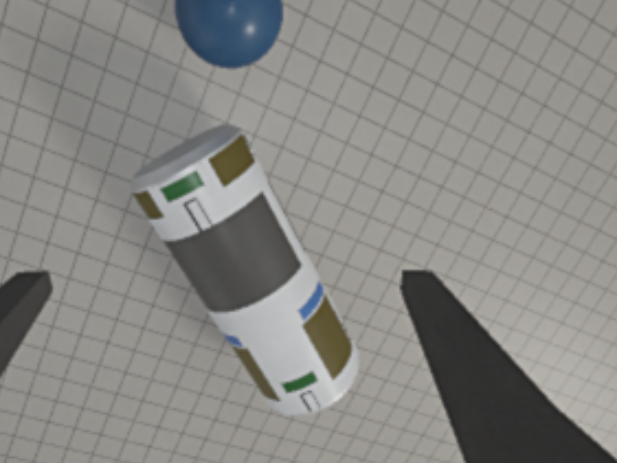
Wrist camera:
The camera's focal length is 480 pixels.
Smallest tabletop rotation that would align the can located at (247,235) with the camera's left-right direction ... 64°
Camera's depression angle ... 68°
